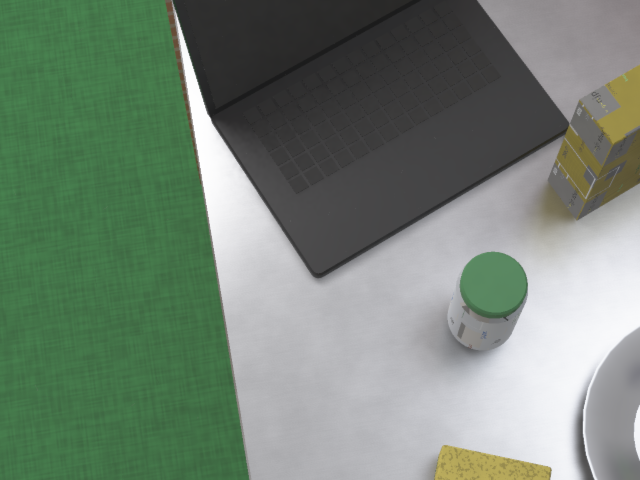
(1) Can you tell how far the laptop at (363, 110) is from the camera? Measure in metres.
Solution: Approximately 1.55 m.
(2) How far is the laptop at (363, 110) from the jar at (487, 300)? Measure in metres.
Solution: 0.29 m or so.
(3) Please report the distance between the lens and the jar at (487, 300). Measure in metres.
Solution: It's roughly 1.36 m from the lens.
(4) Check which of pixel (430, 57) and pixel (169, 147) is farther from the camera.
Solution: Pixel (169, 147), by depth.
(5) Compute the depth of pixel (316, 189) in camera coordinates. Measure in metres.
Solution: Roughly 1.51 m from the viewpoint.
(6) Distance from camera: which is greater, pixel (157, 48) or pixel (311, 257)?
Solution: Pixel (157, 48), it's more distant.
